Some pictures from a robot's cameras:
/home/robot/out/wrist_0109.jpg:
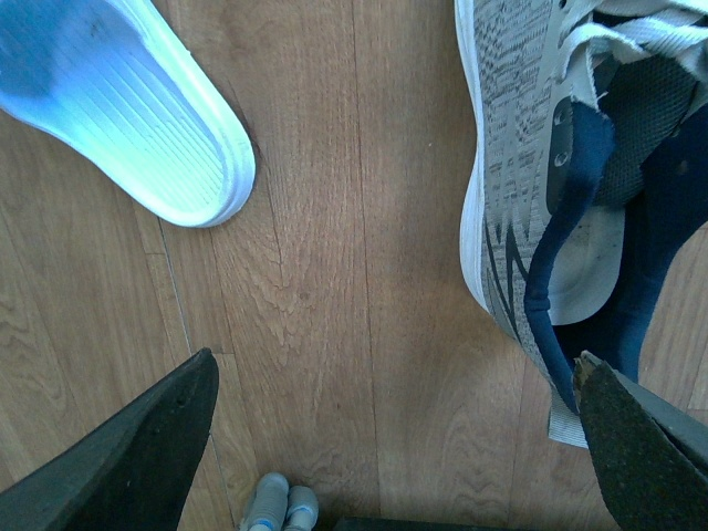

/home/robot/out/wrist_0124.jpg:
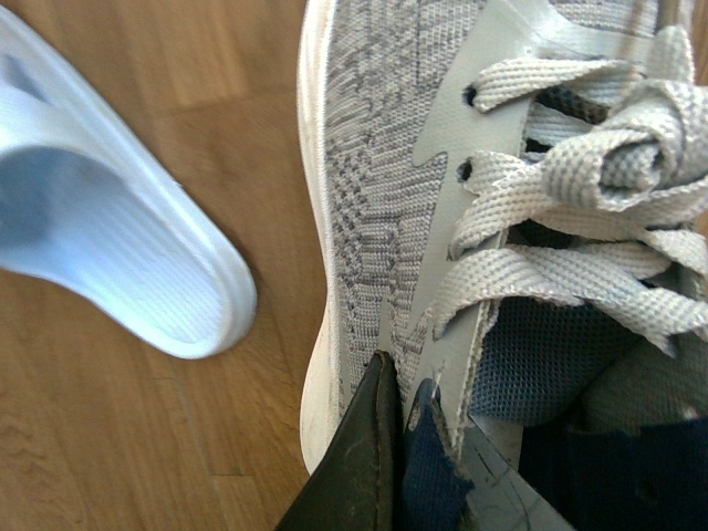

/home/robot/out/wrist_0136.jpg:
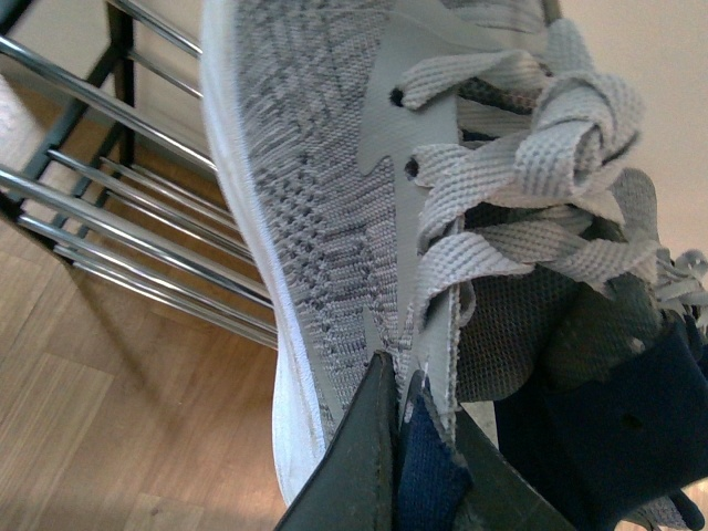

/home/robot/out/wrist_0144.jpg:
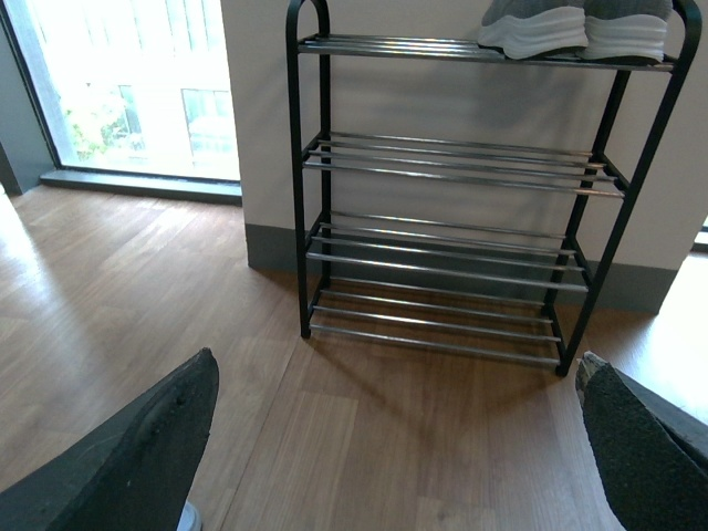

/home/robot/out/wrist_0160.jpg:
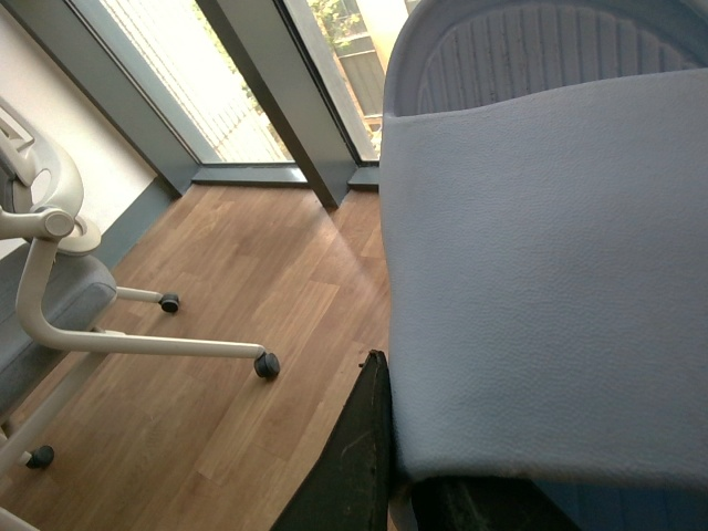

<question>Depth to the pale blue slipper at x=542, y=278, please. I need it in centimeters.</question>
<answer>6.6</answer>
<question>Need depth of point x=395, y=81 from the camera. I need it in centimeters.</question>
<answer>10.6</answer>
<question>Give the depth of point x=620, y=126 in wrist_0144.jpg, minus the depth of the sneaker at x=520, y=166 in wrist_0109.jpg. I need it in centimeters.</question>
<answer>58.8</answer>
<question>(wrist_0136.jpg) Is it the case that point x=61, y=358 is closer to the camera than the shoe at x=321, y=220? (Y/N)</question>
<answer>N</answer>
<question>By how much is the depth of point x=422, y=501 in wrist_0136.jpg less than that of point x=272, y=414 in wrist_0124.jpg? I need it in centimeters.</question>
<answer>22.1</answer>
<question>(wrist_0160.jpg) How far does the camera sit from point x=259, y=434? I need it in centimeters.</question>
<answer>89.2</answer>
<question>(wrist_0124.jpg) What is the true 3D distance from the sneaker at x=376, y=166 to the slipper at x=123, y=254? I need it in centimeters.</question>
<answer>20.0</answer>
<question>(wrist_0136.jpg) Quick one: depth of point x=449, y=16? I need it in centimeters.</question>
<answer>9.4</answer>
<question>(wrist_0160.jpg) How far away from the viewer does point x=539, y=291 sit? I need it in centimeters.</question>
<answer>6.6</answer>
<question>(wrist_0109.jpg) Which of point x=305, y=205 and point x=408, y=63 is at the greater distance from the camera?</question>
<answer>point x=305, y=205</answer>
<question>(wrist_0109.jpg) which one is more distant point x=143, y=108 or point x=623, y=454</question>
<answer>point x=143, y=108</answer>
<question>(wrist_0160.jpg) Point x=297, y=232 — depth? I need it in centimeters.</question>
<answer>130.8</answer>
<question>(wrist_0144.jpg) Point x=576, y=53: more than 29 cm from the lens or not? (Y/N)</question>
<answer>Y</answer>
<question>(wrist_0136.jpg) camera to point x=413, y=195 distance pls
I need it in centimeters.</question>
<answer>8.7</answer>
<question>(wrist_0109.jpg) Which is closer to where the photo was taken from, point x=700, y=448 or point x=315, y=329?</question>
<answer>point x=700, y=448</answer>
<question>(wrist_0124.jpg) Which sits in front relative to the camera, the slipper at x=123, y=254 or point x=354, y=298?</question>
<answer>point x=354, y=298</answer>
